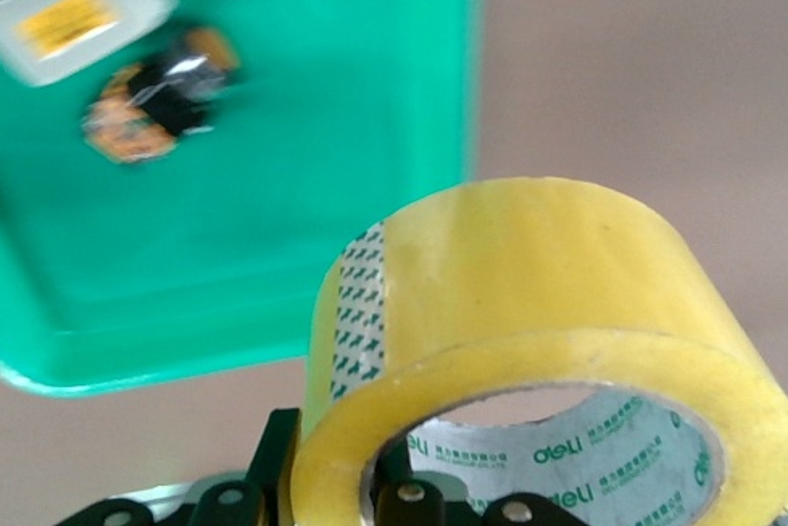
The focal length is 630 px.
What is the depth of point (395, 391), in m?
0.115
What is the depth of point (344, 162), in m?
0.331
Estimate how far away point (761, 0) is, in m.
0.321
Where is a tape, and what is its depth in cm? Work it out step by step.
Position in the image: (535, 289)
Edge pixels: (309, 382), (773, 378)
Span in pixels = sqrt((773 - 309)^2 + (382 - 378)^2) = 464 px
Real span: about 8.9 cm
Depth = focal length * real span / span in pixels = 630 * 8.9 / 464 = 12.1 cm
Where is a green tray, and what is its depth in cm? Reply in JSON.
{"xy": [94, 275], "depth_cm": 34.8}
